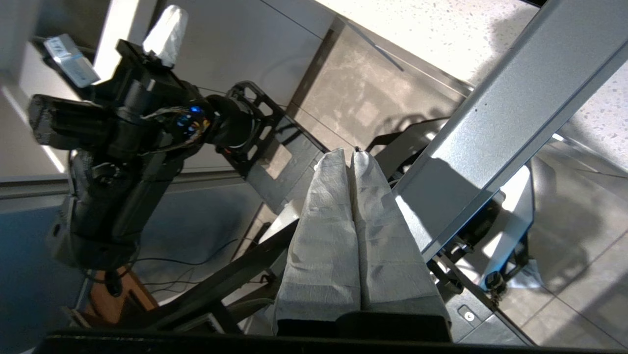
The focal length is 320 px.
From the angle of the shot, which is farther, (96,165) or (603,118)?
(96,165)

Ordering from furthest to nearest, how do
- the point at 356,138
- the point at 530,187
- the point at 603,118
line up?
the point at 356,138 → the point at 530,187 → the point at 603,118

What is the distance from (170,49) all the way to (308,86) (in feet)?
3.374

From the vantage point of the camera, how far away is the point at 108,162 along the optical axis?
0.437 metres

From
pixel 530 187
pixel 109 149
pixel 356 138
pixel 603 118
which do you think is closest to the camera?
pixel 603 118

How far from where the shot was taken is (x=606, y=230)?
37.45 inches

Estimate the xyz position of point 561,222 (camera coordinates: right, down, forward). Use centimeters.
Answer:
(79.1, 14.3, 100.7)

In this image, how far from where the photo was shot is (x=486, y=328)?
0.412 meters

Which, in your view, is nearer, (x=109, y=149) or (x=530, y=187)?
(x=109, y=149)

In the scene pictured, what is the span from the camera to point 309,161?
20.16 inches

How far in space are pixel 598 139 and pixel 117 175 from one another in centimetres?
57.9

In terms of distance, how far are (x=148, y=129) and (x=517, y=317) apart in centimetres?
126.4

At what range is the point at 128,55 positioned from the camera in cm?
37.4

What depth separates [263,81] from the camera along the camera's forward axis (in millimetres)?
1157

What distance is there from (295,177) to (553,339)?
110.1 centimetres

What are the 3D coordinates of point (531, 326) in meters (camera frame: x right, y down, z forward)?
(0.738, 0.503, 1.070)

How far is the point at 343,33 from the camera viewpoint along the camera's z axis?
1.250 m

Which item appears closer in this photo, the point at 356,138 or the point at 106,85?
the point at 106,85

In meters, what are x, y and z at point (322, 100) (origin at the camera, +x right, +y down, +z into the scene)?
(0.035, -0.328, 1.344)

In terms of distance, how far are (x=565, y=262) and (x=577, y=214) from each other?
0.159 metres

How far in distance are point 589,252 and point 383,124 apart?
77.1cm

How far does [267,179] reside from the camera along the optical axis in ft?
1.820

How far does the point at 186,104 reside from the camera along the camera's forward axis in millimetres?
436
